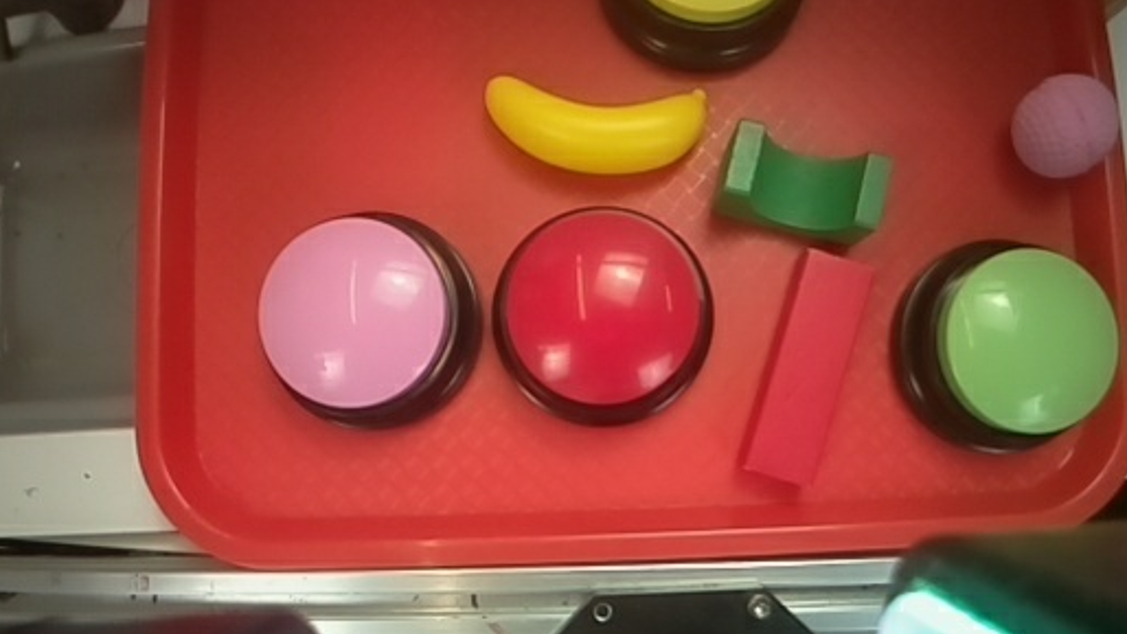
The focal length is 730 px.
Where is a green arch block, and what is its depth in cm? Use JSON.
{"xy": [805, 183], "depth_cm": 29.0}
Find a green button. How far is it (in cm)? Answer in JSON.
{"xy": [1029, 343], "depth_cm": 26.9}
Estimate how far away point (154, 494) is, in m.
0.29
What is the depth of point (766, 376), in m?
0.30
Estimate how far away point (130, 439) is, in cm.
30.5
